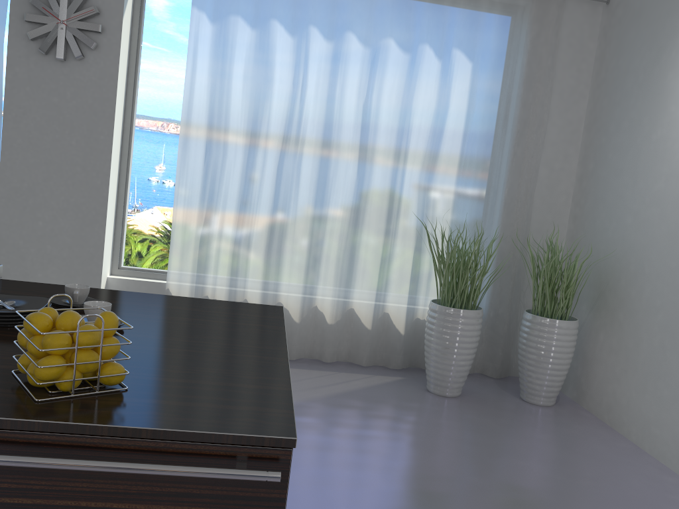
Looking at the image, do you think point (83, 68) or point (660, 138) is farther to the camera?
point (83, 68)

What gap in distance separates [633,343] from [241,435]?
3443 millimetres

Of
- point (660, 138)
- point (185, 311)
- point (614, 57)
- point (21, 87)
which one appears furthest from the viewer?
point (614, 57)

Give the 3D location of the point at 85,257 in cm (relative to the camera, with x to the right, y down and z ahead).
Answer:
(-185, 2, 429)

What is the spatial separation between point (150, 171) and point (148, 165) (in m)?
0.05

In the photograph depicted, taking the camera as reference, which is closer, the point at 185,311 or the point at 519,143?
the point at 185,311

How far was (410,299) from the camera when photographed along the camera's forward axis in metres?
4.64

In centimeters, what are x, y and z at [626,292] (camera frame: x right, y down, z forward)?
(194, 26, 397)

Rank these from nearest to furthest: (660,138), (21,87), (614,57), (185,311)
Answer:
1. (185,311)
2. (660,138)
3. (21,87)
4. (614,57)

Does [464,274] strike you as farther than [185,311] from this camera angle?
Yes

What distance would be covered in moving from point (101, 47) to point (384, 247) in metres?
2.51

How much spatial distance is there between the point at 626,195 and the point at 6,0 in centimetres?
454

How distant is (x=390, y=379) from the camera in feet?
14.6

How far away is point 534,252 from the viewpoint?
4844 millimetres

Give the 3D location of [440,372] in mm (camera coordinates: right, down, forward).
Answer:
(713, 835, 4146)

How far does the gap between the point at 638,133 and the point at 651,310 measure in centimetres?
123

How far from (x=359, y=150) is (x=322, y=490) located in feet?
8.53

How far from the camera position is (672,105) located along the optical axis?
3717mm

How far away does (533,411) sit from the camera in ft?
13.5

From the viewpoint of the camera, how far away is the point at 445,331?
4.08m

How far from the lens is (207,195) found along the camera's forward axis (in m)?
4.40

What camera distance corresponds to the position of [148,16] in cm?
441

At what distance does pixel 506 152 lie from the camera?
4648 millimetres
